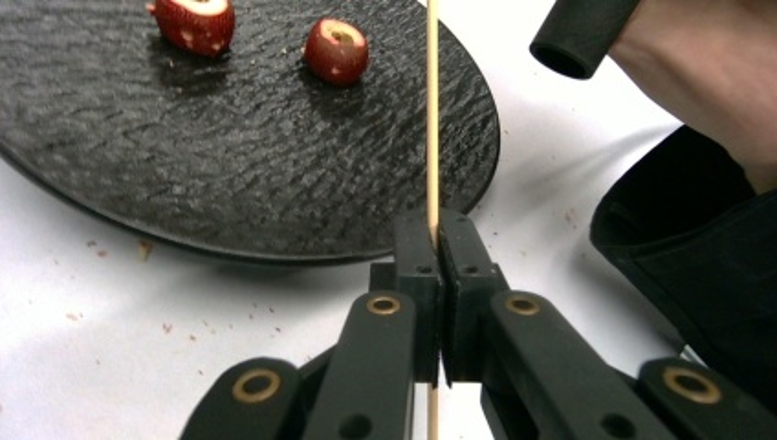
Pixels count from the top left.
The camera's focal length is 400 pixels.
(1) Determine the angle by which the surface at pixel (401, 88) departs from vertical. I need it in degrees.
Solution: 82
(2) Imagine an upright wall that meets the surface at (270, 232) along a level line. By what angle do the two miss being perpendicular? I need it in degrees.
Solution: 19
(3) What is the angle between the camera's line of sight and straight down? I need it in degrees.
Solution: 40
